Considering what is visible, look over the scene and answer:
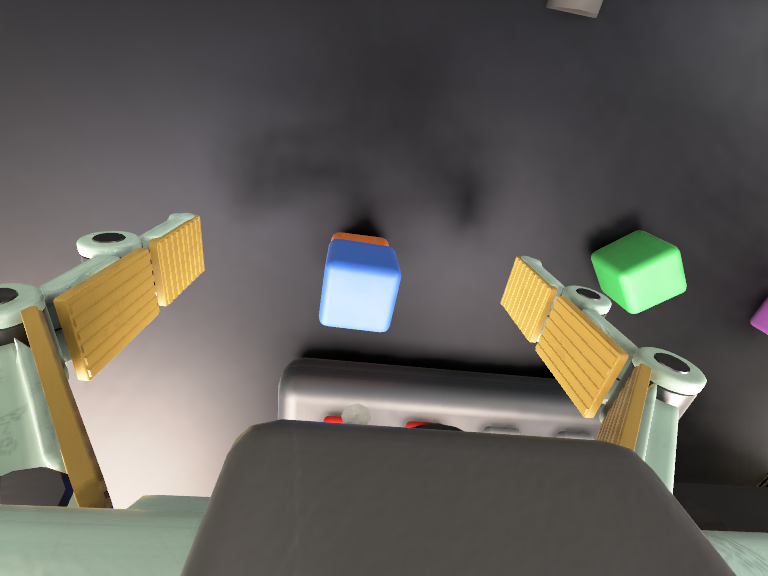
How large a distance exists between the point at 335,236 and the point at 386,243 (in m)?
0.035

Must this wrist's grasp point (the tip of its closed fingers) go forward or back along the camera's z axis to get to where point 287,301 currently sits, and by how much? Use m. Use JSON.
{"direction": "forward", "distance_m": 0.071}

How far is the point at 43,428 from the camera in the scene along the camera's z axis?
2.71 inches

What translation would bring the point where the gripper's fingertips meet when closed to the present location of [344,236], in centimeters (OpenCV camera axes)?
(-1.5, -2.0, 3.6)

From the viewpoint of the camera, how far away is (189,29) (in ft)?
0.629

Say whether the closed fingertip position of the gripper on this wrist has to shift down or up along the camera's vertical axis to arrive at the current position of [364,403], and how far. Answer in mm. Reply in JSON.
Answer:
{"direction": "down", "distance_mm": 103}

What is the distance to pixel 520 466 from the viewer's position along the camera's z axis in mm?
24

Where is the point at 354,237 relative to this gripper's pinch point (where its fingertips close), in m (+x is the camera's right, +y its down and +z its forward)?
(-0.008, -0.019, 0.037)

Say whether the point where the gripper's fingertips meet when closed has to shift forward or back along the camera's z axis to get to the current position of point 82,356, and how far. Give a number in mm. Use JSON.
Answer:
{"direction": "back", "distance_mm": 89}

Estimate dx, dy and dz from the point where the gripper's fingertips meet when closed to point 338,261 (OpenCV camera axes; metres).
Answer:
(-0.011, 0.002, -0.027)

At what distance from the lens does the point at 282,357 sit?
30.1 centimetres

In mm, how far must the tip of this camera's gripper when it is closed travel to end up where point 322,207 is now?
62

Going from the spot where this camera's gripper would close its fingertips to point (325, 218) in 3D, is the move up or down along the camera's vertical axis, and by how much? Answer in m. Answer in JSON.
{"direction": "up", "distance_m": 0.033}

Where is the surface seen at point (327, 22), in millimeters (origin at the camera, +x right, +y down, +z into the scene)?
(-31, -145, 193)

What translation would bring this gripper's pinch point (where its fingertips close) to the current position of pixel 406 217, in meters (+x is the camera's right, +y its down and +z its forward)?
(0.028, -0.034, 0.043)

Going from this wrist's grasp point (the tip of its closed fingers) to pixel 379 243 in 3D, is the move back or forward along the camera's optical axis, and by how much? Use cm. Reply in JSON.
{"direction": "forward", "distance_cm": 3.4}

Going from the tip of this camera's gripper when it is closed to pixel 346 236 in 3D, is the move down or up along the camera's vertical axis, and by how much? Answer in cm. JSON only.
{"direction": "up", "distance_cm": 2.0}

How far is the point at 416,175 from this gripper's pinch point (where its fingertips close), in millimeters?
75
